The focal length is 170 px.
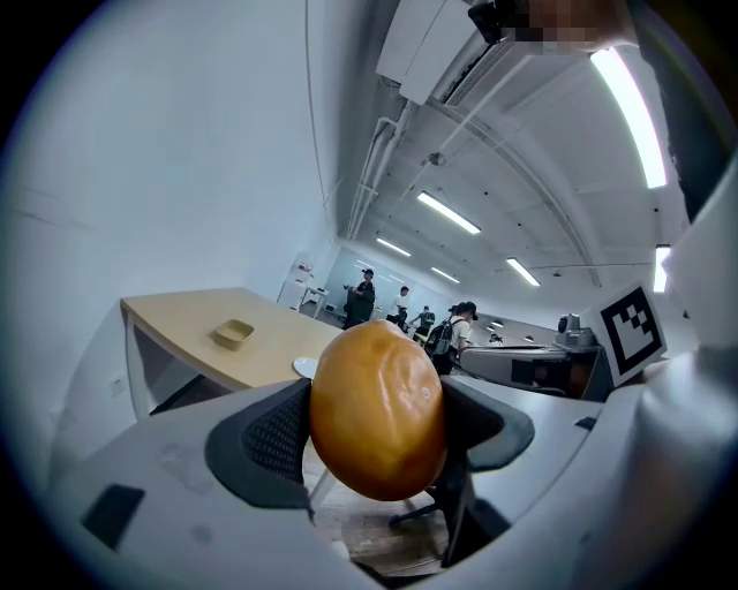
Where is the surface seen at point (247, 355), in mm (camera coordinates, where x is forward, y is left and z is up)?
(499, 414, -203)

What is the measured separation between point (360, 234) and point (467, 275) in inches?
153.06

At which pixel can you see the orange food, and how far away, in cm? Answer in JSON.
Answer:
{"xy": [377, 409], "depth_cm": 6.0}

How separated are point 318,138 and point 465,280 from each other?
18.887 ft

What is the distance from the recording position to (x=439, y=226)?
433.6cm

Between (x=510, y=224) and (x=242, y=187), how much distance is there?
165.07 inches

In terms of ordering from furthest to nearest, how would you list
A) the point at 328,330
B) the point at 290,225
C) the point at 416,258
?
the point at 416,258 → the point at 290,225 → the point at 328,330

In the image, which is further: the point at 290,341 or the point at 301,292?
the point at 301,292

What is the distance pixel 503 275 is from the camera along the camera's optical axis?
16.054ft

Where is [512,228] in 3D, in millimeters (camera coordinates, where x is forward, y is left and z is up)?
(2909, -2962, 1395)

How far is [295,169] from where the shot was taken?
3.732ft

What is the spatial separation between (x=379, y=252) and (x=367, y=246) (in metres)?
0.472

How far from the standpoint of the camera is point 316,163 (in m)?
1.402

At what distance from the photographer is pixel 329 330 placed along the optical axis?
124.2 cm

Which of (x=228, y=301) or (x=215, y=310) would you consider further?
(x=228, y=301)

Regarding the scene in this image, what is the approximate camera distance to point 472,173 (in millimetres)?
2240

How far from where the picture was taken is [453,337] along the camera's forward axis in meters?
1.896

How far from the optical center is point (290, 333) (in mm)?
854
